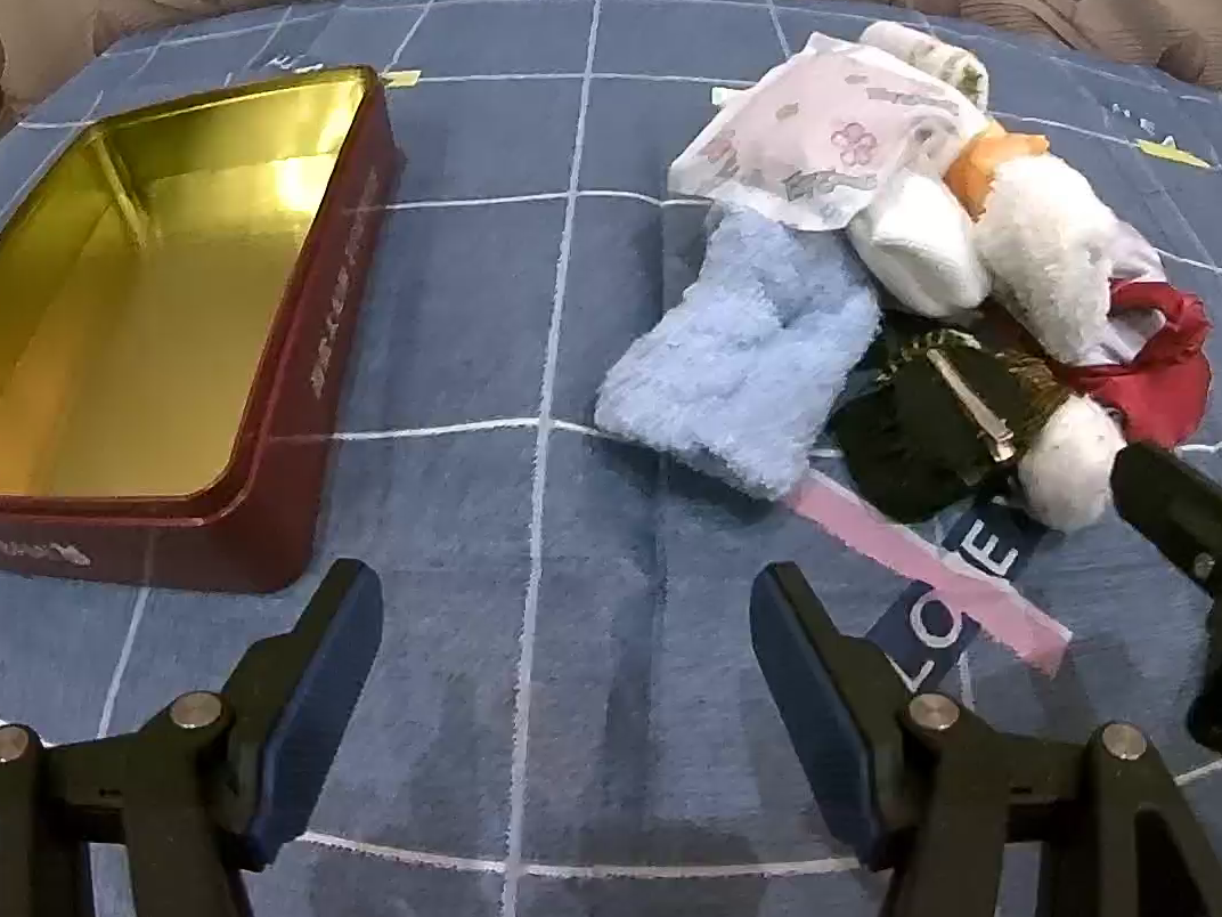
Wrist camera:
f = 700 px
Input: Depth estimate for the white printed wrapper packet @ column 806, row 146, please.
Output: 19.6 cm.
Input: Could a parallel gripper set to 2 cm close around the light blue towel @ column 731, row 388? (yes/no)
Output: No.
